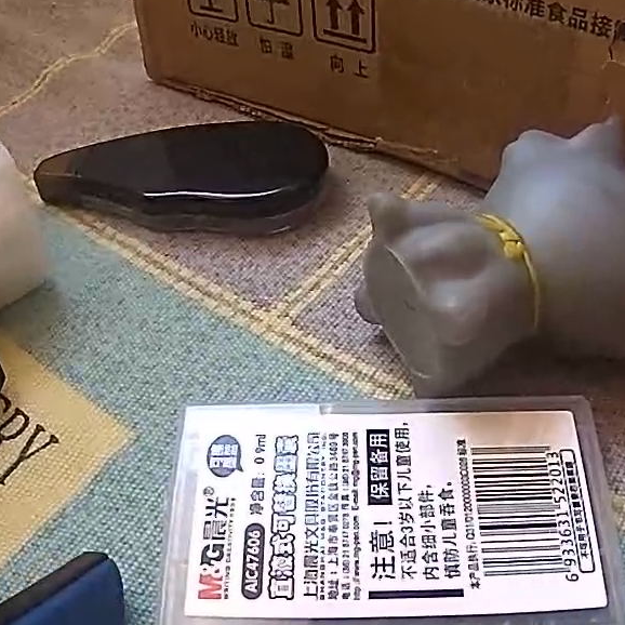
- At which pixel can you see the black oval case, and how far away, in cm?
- 186,175, 21.5 cm
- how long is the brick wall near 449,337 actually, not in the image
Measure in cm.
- No brick wall in view, so I can't say.
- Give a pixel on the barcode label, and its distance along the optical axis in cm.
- 391,527, 15.2 cm
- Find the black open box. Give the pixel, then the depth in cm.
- I don't see the black open box anywhere in the frame.
